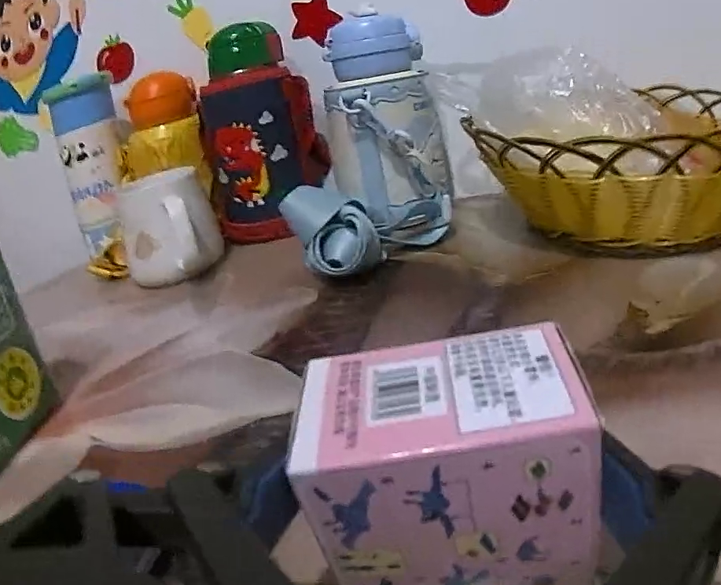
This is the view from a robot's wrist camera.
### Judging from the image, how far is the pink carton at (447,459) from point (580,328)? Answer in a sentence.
Measured point to point, the pink carton at (447,459) and point (580,328) are 18.8 cm apart.

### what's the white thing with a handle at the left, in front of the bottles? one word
Mug

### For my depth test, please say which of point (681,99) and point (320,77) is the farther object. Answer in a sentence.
Between point (681,99) and point (320,77), the object deeper in the scene is point (320,77).

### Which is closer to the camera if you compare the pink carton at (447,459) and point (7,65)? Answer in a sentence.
Weighing the pink carton at (447,459) against point (7,65) for camera distance, the nearer is the pink carton at (447,459).

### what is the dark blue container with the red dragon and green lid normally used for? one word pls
Drinking

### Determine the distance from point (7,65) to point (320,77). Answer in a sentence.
The vector from point (7,65) to point (320,77) has a length of 42.5 cm.

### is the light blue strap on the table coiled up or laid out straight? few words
Coiled up

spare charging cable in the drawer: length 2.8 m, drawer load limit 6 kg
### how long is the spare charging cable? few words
2.8 m

